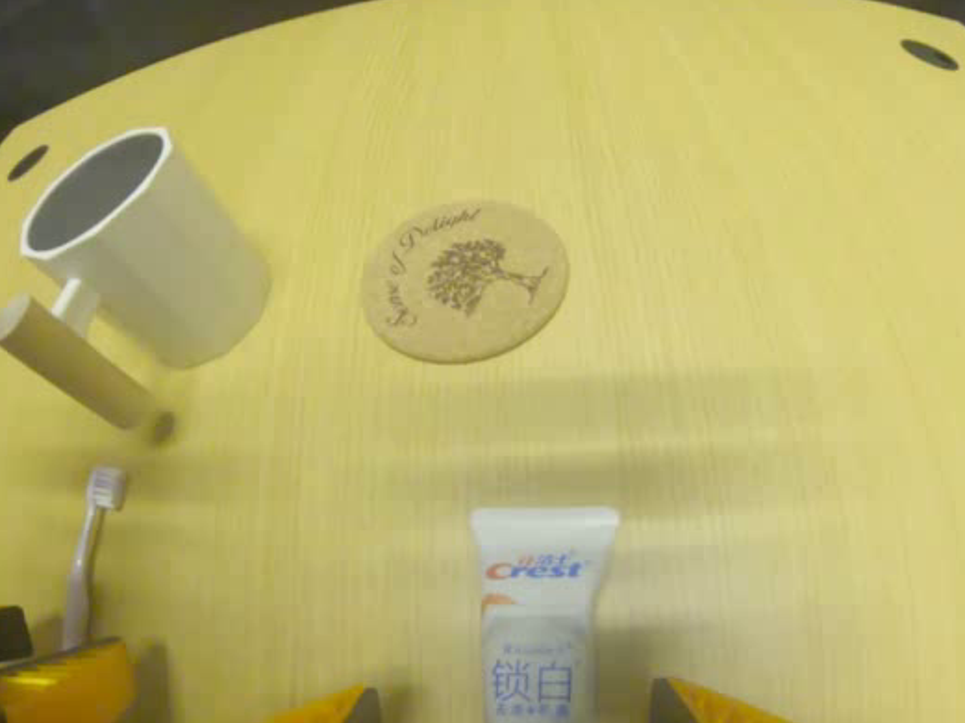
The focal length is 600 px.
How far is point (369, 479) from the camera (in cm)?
22.2
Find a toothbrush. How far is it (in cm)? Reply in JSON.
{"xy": [104, 492], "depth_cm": 22.5}
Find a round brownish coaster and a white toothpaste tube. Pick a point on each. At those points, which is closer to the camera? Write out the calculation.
Round brownish coaster: pixel (465, 275), depth ≈ 25.3 cm
White toothpaste tube: pixel (539, 544), depth ≈ 18.9 cm
Comparison: 18.9 < 25.3
Answer: white toothpaste tube
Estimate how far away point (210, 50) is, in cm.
44.7
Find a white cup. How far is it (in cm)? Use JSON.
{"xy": [128, 232], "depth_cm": 17.3}
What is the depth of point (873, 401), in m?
0.21
